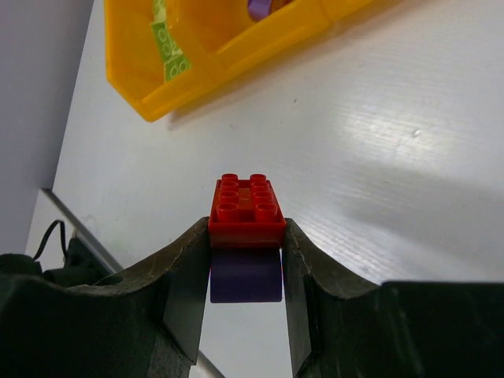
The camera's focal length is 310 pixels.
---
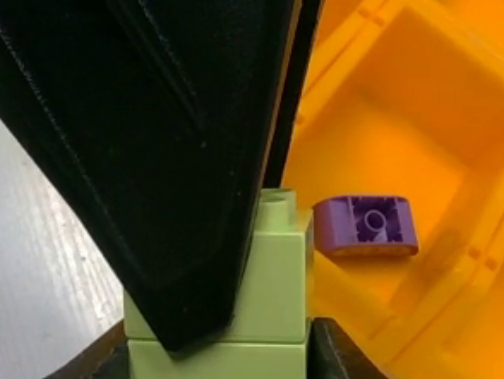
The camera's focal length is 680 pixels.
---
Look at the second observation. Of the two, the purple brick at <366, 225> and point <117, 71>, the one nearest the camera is point <117, 71>.
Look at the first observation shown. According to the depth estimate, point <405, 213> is 220 millimeters from the camera.
